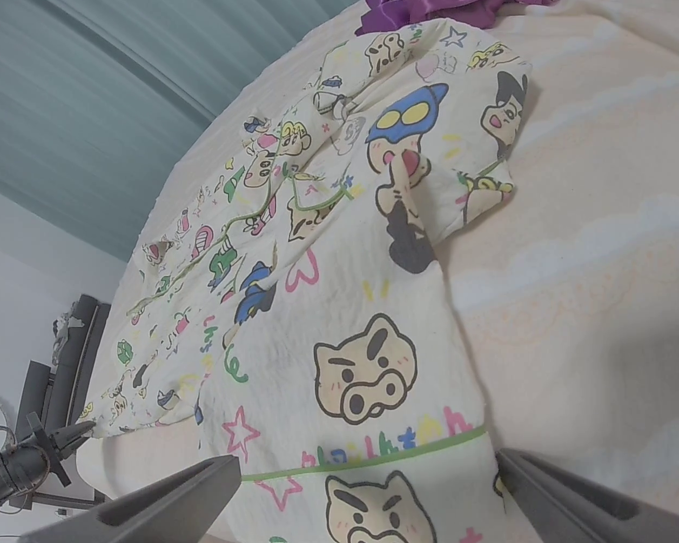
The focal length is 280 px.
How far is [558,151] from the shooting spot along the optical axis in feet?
0.351

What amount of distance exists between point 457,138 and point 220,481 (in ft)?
0.556

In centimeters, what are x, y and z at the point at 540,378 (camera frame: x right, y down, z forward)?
(6.5, 3.2, 7.2)

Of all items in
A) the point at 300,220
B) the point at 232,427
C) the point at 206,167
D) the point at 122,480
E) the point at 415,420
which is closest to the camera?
the point at 415,420

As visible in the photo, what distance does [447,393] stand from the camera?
3.32 inches

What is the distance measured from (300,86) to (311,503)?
556 millimetres

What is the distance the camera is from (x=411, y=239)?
0.110 metres

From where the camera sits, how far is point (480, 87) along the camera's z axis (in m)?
0.126

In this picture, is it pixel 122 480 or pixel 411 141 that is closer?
pixel 411 141

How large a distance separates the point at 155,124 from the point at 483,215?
192.5 cm

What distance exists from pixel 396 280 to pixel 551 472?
8.6 centimetres

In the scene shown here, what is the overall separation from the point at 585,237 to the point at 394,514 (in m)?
0.125

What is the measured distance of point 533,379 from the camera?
0.073 metres

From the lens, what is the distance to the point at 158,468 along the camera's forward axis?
18.7cm

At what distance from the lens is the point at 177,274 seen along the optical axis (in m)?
0.333

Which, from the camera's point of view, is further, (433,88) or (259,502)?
(433,88)

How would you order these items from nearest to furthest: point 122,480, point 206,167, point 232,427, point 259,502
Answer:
point 259,502
point 232,427
point 122,480
point 206,167

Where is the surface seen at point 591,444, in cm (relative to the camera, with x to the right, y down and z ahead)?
(7.5, 4.8, 5.3)

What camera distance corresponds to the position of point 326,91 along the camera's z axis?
0.245 meters

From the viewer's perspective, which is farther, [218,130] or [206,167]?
[218,130]

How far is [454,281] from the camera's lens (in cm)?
10.8

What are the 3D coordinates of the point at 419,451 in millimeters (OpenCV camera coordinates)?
(27, 61, 80)

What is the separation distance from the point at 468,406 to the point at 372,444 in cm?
3.8
